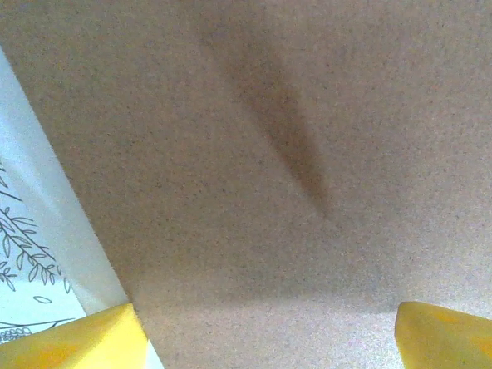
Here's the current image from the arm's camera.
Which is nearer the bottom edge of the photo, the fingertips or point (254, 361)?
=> point (254, 361)
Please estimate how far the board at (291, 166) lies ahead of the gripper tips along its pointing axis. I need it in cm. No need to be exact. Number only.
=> 2
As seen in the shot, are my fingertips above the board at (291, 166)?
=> no
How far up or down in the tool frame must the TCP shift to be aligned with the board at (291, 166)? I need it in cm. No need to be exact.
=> up by 4
